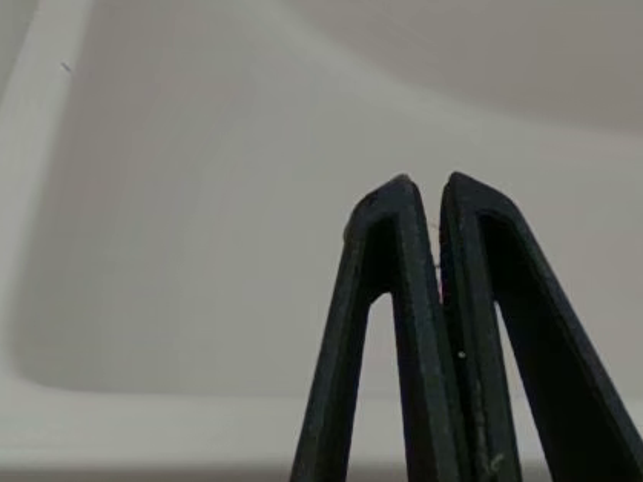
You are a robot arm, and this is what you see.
What depth would a depth sensor at the camera report for the surface at x=220, y=194? (in inches) Just the number.
14.2
I'd like the distance from the camera to the surface at x=494, y=0. (in inches) Just the number.
17.6
Where along the depth axis is the surface at x=16, y=20, counting from the camera? (in inches) Just the number.
15.1
Tell me the distance between the camera and the surface at x=230, y=456. (in inches) Just the number.
6.3
Looking at this photo, what's the depth of the surface at x=186, y=290? (in inches) Just the number.
12.4
Compute the depth of the surface at x=626, y=46 in camera coordinates. (in inches) Just the number.
18.1
